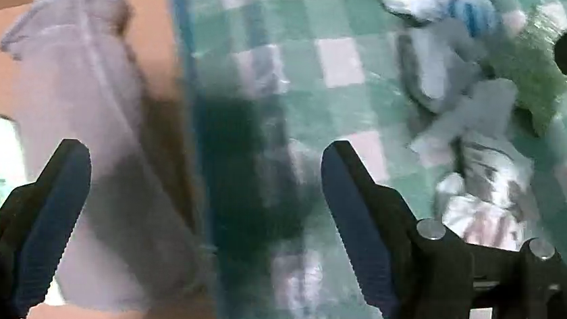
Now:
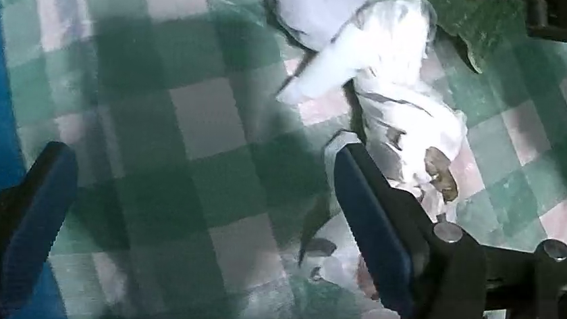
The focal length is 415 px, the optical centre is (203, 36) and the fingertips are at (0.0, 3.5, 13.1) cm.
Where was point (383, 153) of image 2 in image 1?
[480, 184]
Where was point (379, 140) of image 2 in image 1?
[478, 175]
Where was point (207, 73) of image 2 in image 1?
[363, 126]
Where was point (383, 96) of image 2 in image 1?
[482, 146]
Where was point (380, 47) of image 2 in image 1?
[482, 112]
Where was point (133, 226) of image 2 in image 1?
[309, 237]
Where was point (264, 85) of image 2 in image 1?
[399, 137]
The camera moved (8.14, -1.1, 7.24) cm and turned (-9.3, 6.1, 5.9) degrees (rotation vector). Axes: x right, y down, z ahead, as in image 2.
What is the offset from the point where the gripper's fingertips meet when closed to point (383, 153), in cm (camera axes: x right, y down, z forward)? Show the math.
Same point in image 1: (480, 184)
Lens distortion: too large to triangulate
Estimated depth ≈ 16.8 cm
Right of the camera ≈ 8.0 cm
Down from the camera ≈ 5.3 cm
Offset = (right, down, depth) - fingertips = (8.0, 5.3, 16.8) - (0.0, 3.5, 13.1) = (8.0, 1.8, 3.7) cm
If I closed now, would that point be between the fingertips? no
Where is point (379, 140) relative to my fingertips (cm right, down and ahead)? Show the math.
Same point in image 1: (478, 175)
Lens distortion: too large to triangulate
Estimated depth ≈ 17.1 cm
Right of the camera ≈ 7.9 cm
Down from the camera ≈ 4.7 cm
Offset = (right, down, depth) - fingertips = (7.9, 4.7, 17.1) - (0.0, 3.5, 13.1) = (7.9, 1.2, 4.0) cm
If I closed now, would that point be between the fingertips? no
